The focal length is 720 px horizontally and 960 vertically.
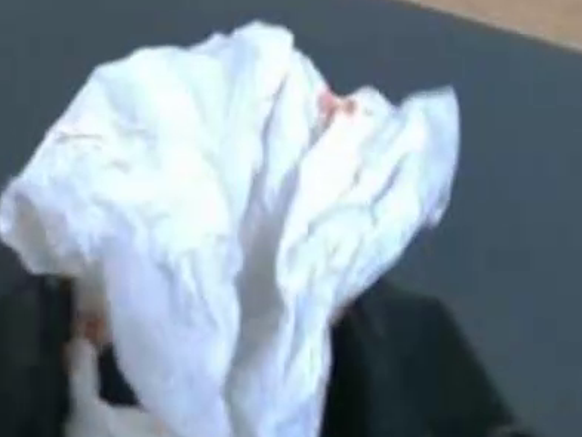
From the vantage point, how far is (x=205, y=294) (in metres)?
0.095

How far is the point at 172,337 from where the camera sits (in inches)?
3.70

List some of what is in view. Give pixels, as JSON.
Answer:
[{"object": "crumpled white tissue", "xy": [219, 277]}]

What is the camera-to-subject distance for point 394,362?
0.100 metres

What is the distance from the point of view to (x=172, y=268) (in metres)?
0.095

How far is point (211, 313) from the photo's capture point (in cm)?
9.5
